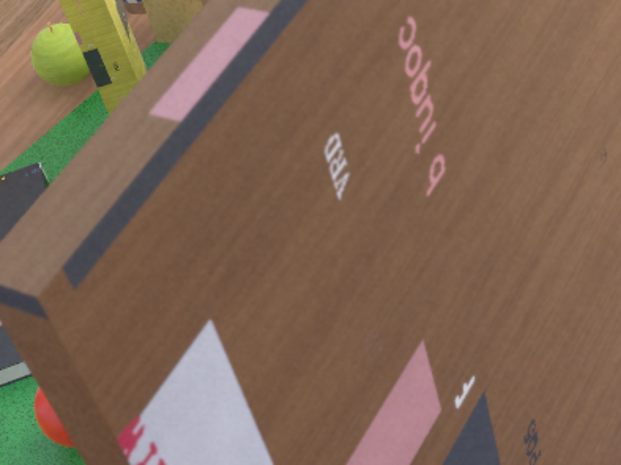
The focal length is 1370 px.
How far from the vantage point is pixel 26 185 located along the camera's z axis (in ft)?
4.078

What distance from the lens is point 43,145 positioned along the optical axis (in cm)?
130.9

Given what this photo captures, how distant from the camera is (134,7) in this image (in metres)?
1.418

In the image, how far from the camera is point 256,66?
0.357 metres

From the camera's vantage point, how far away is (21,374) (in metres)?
1.104

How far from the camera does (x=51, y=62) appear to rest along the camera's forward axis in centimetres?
132.7

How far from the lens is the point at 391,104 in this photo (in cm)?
42.7

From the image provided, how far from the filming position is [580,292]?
0.629m

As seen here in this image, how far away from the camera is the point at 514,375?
58.0cm
